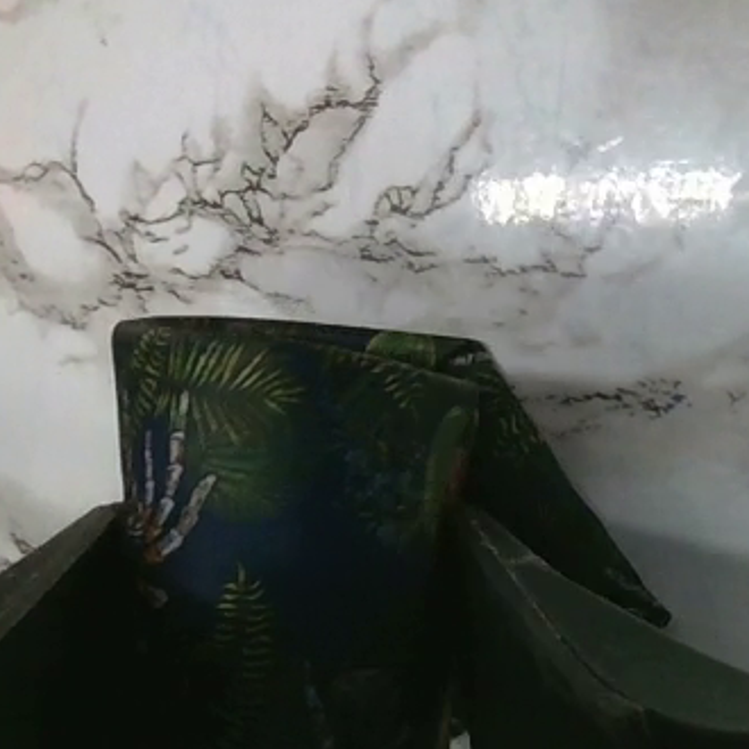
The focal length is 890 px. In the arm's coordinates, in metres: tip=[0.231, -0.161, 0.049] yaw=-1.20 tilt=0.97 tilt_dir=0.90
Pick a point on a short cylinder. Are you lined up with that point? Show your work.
Short cylinder: at (282, 613)
Going straight down, the gripper lands at: (283, 531)
Offset right in the picture ≈ 0.021 m
Offset up in the picture ≈ -0.004 m
Picture right, in the arm's axes = (cos(yaw), sin(yaw)) = (cos(-1.20), sin(-1.20)) = (0.362, -0.932)
Picture up, in the arm's axes = (-sin(yaw), cos(yaw)) = (0.932, 0.362)
Move = offset right · picture right + offset up · picture up = 0.021 · (0.362, -0.932) + (-0.004) · (0.932, 0.362) = (0.004, -0.021) m
Target = tip + move = (0.231, -0.161) + (0.004, -0.021) = (0.235, -0.182) m
Distance to move = √(0.004² + (-0.021)²) = 0.021 m
Lined up (within 0.02 m)? 0.021 ≥ 0.02, so no
